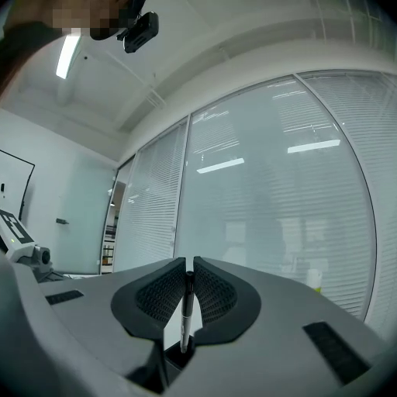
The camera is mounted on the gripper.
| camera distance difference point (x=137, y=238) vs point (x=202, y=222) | 34.1 centimeters. |
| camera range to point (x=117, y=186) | 212.8 centimeters. |
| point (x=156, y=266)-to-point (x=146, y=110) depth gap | 201.8 centimeters. |
